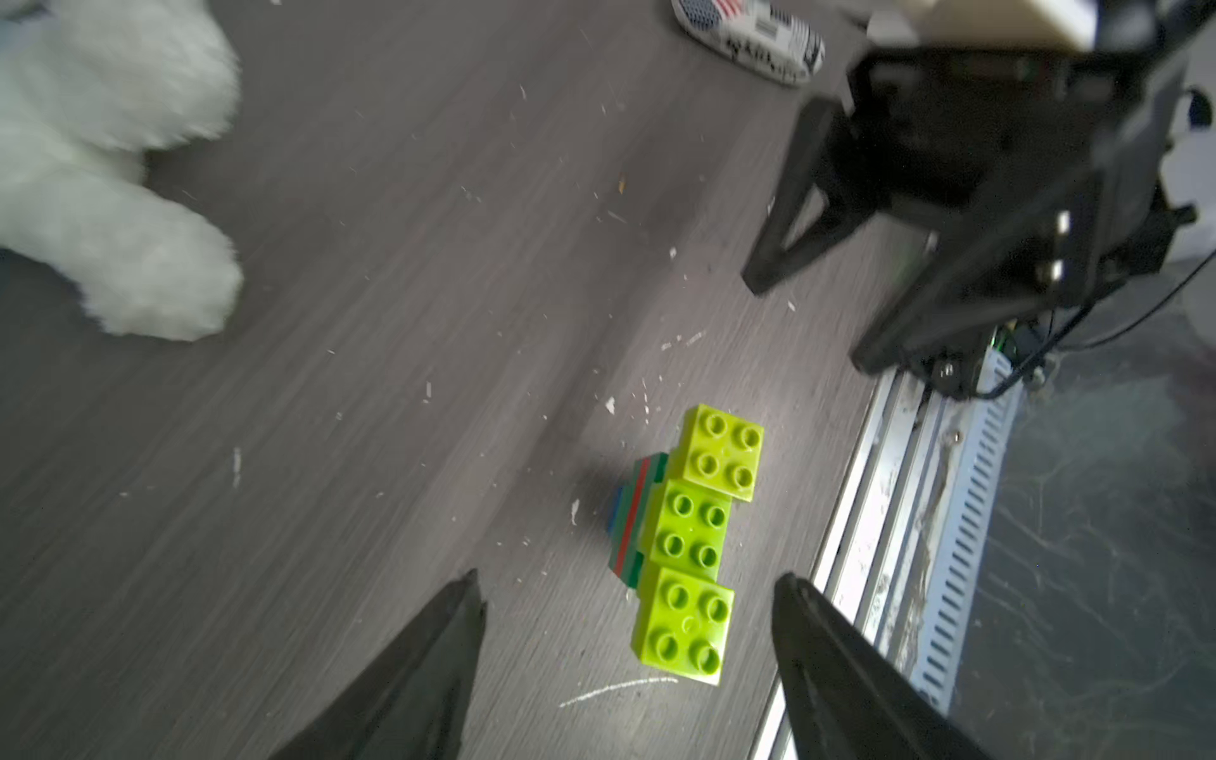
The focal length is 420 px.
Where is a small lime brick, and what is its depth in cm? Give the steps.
Pixel: (715, 457)
Endpoints: (680, 439), (758, 464)
Apparent size = √((758 − 680)² + (464 − 439)²) = 82 px
Physical size ≈ 3.4 cm
Distance from the camera = focal length × physical size ÷ apparent size = 420 × 3.4 ÷ 82 = 17.4 cm
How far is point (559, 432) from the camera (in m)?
0.307
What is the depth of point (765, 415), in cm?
34.1
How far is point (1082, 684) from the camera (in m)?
0.332
